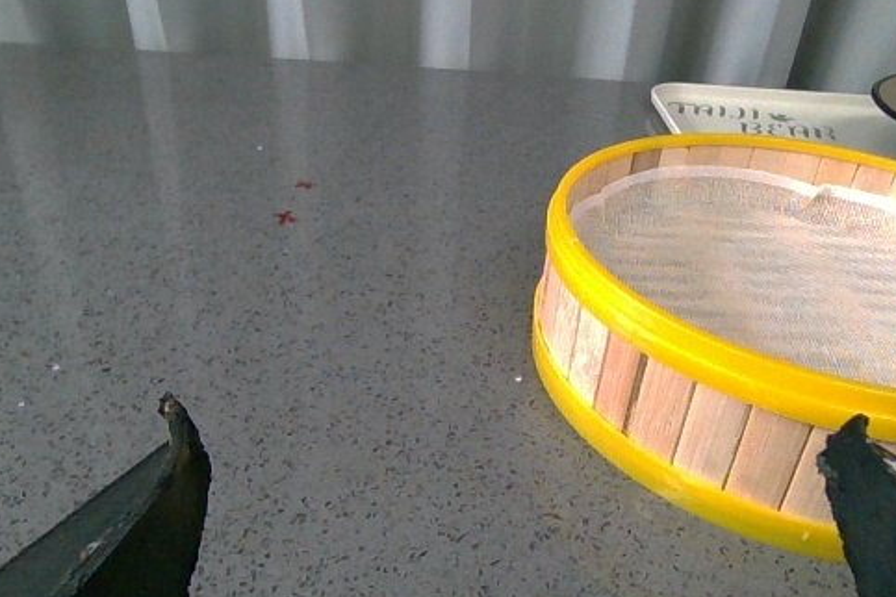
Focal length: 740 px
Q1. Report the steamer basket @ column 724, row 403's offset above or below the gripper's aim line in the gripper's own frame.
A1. 7.3 cm down

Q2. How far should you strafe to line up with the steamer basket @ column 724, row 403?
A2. 7.8 cm right

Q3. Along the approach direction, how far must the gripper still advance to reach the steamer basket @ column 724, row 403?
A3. 10.6 cm

